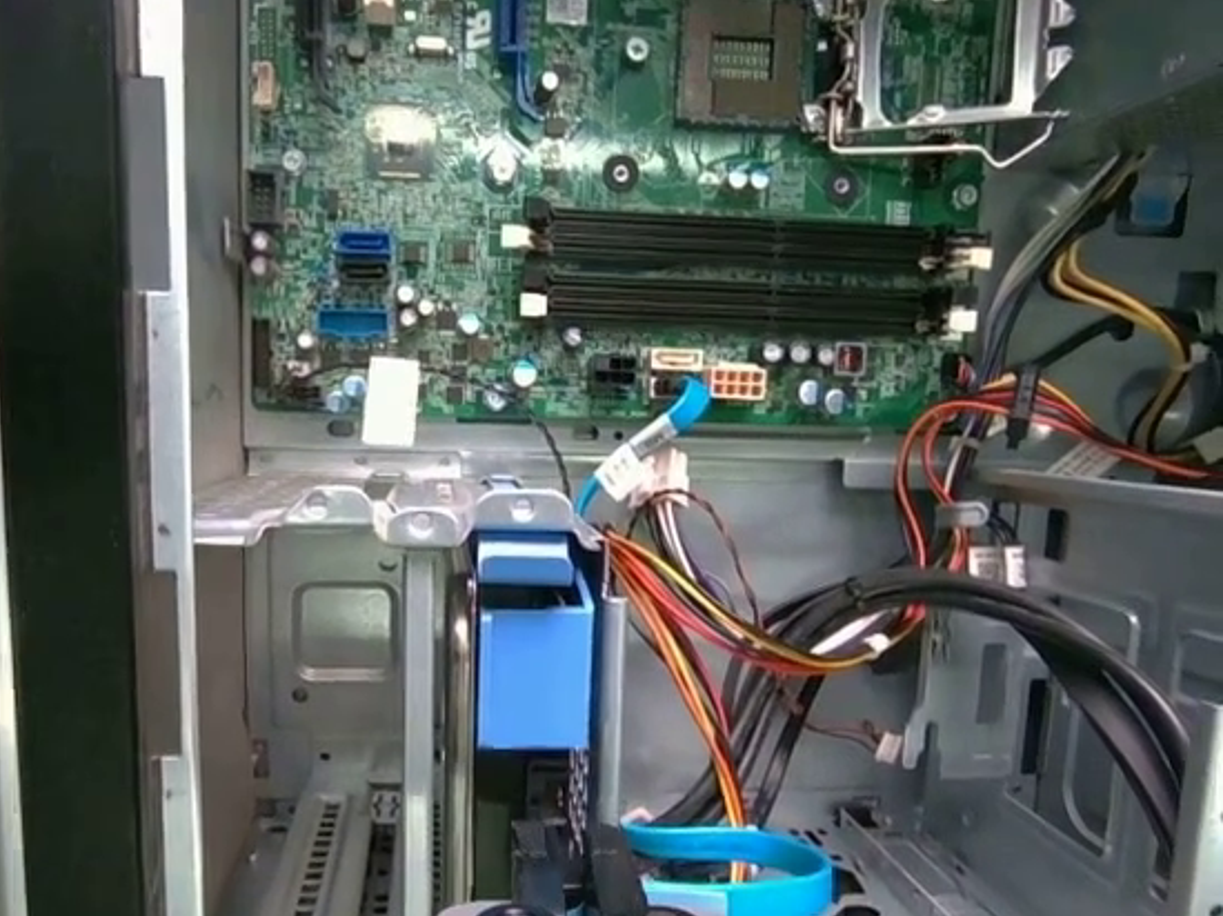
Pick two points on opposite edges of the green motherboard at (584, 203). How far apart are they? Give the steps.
Actual size: about 24.0 cm
Edges: (247, 203), (977, 203)
Apparent size = 977 - 247 = 730 px
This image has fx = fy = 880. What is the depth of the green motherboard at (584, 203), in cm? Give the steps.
Depth = focal length * actual size / apparent size = 880 * 24.0 / 730 = 28.9 cm
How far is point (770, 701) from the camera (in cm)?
27.3
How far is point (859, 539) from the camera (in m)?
0.321
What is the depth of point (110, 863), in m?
0.142
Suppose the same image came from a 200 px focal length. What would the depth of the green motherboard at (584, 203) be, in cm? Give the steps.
Depth = focal length * actual size / apparent size = 200 * 24.0 / 730 = 6.6 cm
